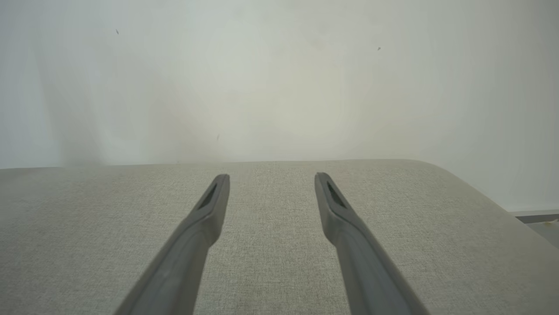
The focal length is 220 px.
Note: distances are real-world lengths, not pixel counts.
Straight-line distance, the spot at (256, 158) to the spot at (441, 144): 491 millimeters.
Straight-line distance, the spot at (421, 99) to the spot at (408, 161): 179 millimeters.
Straight-line distance, the spot at (356, 228) to the spot at (370, 190): 260 millimeters.
